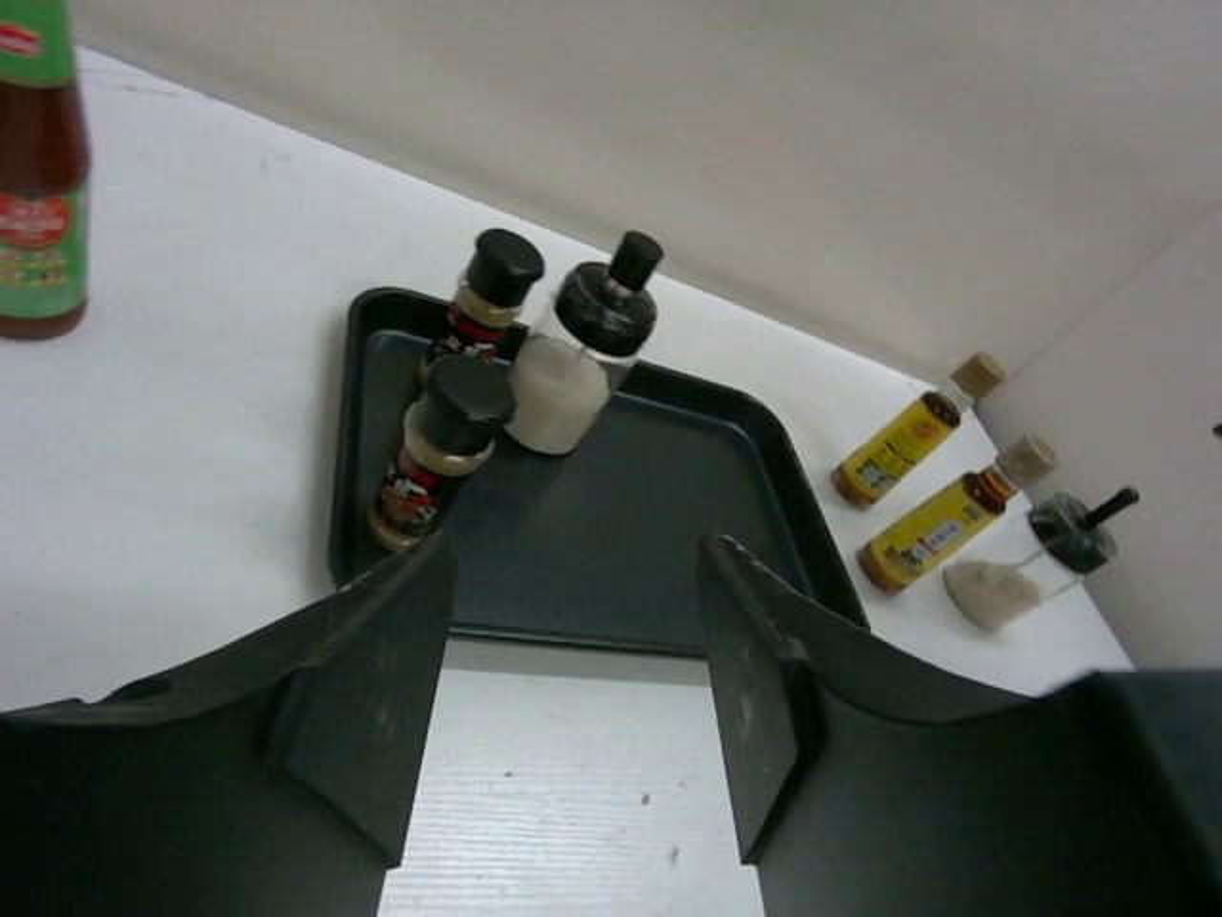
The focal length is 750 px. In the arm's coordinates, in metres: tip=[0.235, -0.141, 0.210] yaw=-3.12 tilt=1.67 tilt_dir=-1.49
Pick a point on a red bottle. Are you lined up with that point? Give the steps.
Red bottle: pixel (44, 138)
Spot straight below the gripper: (319, 862)
Error right in the picture ≈ -0.191 m
Error up in the picture ≈ 0.202 m
Picture right, in the arm's axes = (cos(yaw), sin(yaw)) = (cos(-3.12), sin(-3.12)) = (-1.000, -0.022)
Picture up, in the arm's axes = (-sin(yaw), cos(yaw)) = (0.022, -1.000)
Move = error right · picture right + error up · picture up = -0.191 · (-1.000, -0.022) + 0.202 · (0.022, -1.000) = (0.195, -0.198) m
Target = tip + move = (0.235, -0.141) + (0.195, -0.198) = (0.430, -0.339) m
Length of the move = √(0.195² + (-0.198)²) = 0.278 m
Lined up (within 0.02 m)? 0.278 ≥ 0.02, so no
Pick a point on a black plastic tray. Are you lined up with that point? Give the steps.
Black plastic tray: pixel (575, 545)
Spot straight below the gripper: (319, 862)
Error right in the picture ≈ 0.098 m
Error up in the picture ≈ 0.189 m
Picture right, in the arm's axes = (cos(yaw), sin(yaw)) = (cos(-3.12), sin(-3.12)) = (-1.000, -0.022)
Picture up, in the arm's axes = (-sin(yaw), cos(yaw)) = (0.022, -1.000)
Move = error right · picture right + error up · picture up = 0.098 · (-1.000, -0.022) + 0.189 · (0.022, -1.000) = (-0.094, -0.191) m
Target = tip + move = (0.235, -0.141) + (-0.094, -0.191) = (0.141, -0.332) m
Length of the move = √((-0.094)² + (-0.191)²) = 0.213 m
Lined up (within 0.02 m)? 0.213 ≥ 0.02, so no
